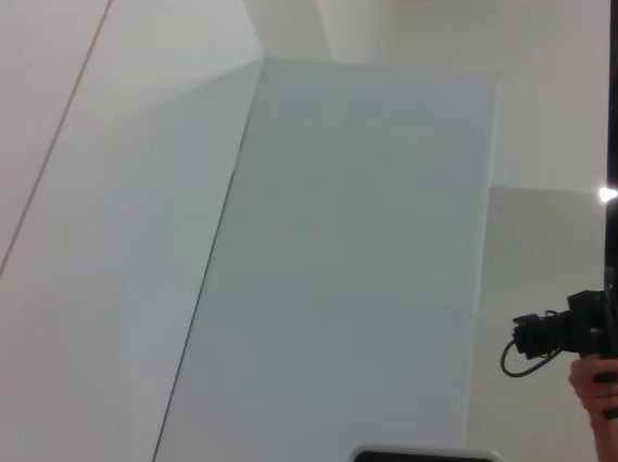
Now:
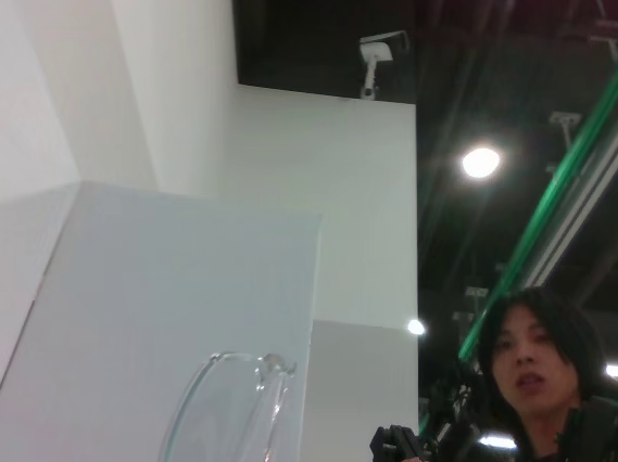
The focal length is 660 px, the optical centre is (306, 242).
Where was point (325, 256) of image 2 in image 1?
[503, 119]
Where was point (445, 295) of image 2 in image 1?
out of view
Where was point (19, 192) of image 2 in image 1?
[214, 71]
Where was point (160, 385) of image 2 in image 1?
[346, 243]
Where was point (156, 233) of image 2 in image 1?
[335, 103]
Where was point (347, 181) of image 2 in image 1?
[529, 35]
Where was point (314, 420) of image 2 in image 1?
[491, 283]
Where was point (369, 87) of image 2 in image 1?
out of view
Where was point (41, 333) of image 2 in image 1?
[242, 198]
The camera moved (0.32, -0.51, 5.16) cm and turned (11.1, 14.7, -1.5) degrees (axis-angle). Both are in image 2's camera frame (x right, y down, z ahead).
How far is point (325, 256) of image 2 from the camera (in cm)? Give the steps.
Match in image 1: (503, 119)
Lens distortion: small
With the camera's turn undone = (503, 119) rotated by (-11.1, -14.7, 1.5) degrees = (327, 254)
Disparity in x = 327 - 325 = 2 px, too small to triangulate
Estimated depth ~ 240.8 cm
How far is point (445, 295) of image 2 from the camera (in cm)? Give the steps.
Match in image 1: out of view, so can't triangulate
Estimated depth ~ 629.0 cm
